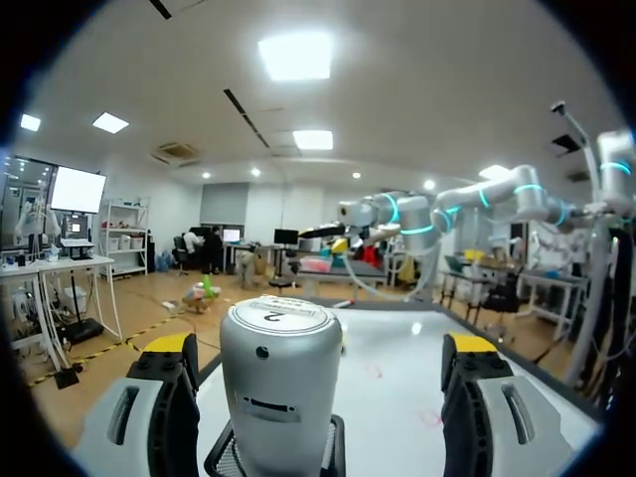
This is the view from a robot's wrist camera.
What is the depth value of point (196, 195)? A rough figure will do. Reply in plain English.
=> It's roughly 490 cm from the lens.
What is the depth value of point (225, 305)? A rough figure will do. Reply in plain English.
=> It's roughly 261 cm from the lens.
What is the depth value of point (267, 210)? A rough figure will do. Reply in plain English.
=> It's roughly 495 cm from the lens.
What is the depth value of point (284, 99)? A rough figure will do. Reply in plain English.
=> It's roughly 205 cm from the lens.
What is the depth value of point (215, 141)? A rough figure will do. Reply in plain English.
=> It's roughly 298 cm from the lens.
